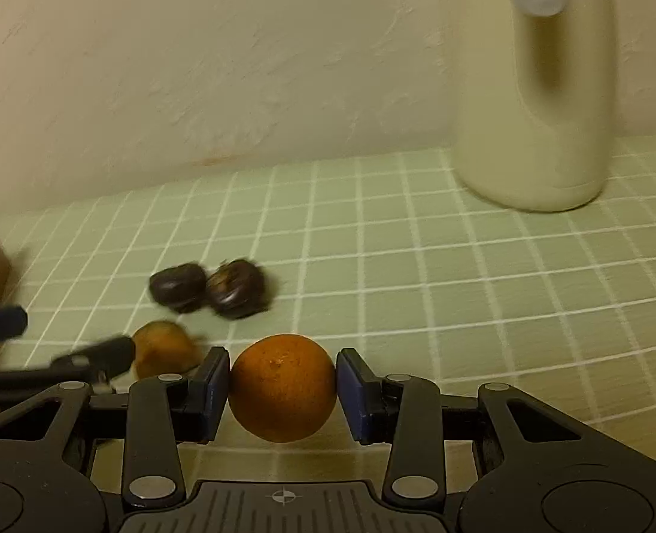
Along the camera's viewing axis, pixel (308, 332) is 249 mm out.
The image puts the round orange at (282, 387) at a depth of 126 mm.
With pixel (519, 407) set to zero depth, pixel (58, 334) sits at 191 mm.
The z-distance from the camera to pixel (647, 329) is 204 mm.
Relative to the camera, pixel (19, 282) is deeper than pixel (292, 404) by 210 mm.
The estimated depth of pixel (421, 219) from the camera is 314 mm.
